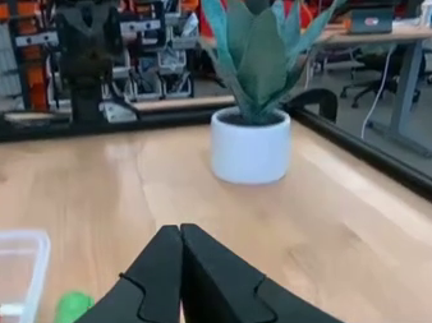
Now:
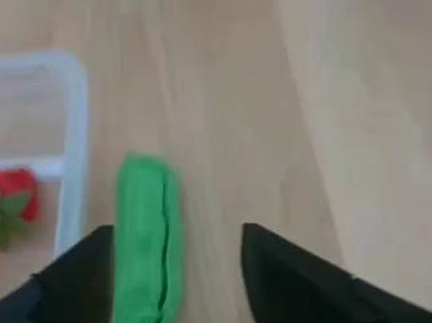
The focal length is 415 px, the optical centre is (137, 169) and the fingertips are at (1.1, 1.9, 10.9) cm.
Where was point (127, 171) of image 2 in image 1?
[65, 299]
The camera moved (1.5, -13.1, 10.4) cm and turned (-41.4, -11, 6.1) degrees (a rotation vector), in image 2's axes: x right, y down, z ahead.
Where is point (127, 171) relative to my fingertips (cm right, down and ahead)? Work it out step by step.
Same point in image 1: (65, 299)
Lens distortion: small
Without the rotation = (65, 299) rotated by (41.4, 11, -6.1) degrees = (145, -13)
Shift in y = -13 - 171 = -184 px
Pixels from centre = -13 - 169 = -182 px
Depth = (focal length · move down - pixels from centre · move ahead) / shift = (415 · (-13.1) - (-182) · 10.4) / (-184) = (-5436.5 - (-1892.8)) / (-184) = -3543.7 / (-184) = 19.3 cm
Right of the camera = (x - centre x) · depth / focal length = (127 - 137) · 19.3 / 415 = -0.5 cm
Down from the camera = (y - centre y) · depth / focal length = (171 - 169) · 19.3 / 415 = 0.1 cm
From the fingertips = (right, down, depth) - fingertips = (-0.5, 0.1, 19.3) - (1.1, 1.9, 10.9) = (-1.6, -1.8, 8.4) cm
Between the fingers? no
